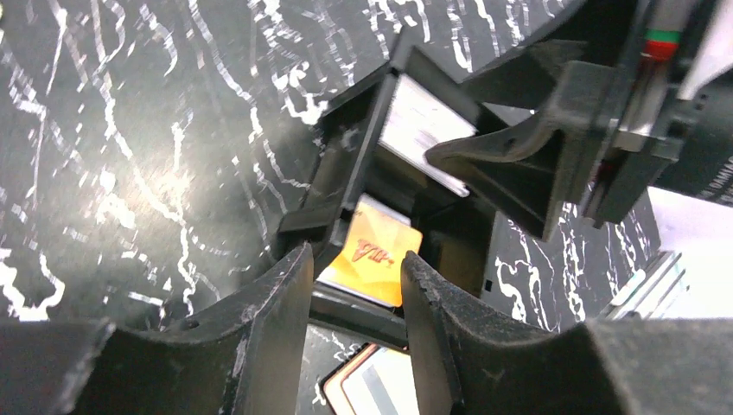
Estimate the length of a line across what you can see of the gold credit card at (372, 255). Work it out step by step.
Real size ≈ 6.1 cm
Edge pixels: (359, 293), (389, 211)
Apparent size = sqrt((389 - 359)^2 + (293 - 211)^2) = 87 px
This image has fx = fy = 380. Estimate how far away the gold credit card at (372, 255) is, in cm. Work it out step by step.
Depth = focal length * real size / apparent size = 380 * 6.1 / 87 = 26.6 cm
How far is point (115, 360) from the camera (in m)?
0.04
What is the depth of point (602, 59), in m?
0.17
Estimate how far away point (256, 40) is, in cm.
25.2
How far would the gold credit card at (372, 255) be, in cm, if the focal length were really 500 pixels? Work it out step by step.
Depth = focal length * real size / apparent size = 500 * 6.1 / 87 = 35.1 cm
